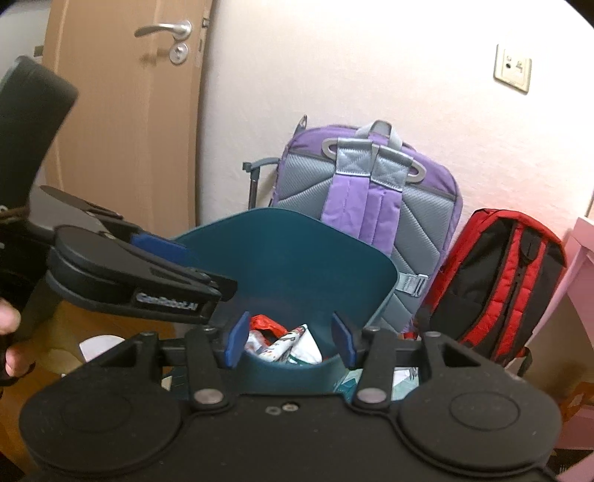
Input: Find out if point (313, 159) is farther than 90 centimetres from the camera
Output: no
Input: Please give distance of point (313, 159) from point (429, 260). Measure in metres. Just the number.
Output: 0.236
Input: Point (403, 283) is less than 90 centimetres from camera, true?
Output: yes
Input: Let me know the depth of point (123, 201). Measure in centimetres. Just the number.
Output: 74.1
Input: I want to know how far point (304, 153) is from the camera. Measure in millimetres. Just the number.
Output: 397
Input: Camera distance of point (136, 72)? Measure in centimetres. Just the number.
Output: 52.3
